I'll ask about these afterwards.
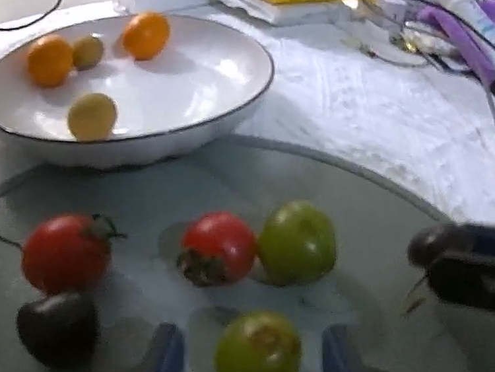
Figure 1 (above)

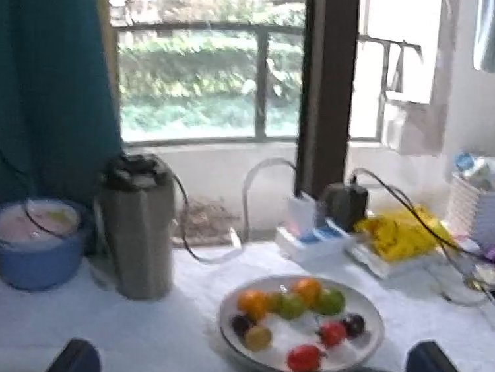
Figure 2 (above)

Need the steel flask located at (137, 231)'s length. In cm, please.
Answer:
18 centimeters
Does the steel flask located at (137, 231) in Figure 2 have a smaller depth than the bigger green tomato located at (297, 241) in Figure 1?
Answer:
no
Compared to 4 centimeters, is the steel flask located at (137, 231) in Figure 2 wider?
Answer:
yes
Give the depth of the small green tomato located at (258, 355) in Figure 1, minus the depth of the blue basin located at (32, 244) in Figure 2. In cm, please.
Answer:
-32 centimeters
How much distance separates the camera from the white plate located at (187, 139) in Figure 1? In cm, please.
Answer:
17 centimeters
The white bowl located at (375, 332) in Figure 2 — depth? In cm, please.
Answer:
41 centimeters
